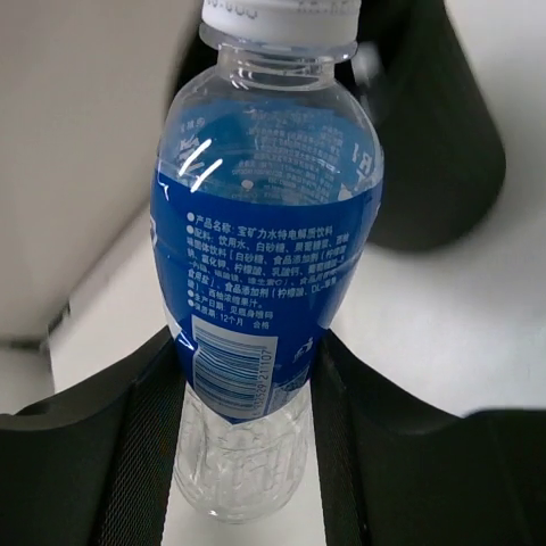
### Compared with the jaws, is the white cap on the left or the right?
Right

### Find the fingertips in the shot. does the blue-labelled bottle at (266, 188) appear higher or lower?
Higher

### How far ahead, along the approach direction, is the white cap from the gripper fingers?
1.2 centimetres

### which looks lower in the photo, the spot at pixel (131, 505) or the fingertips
The spot at pixel (131, 505)

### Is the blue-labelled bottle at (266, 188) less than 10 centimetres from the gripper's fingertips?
Yes

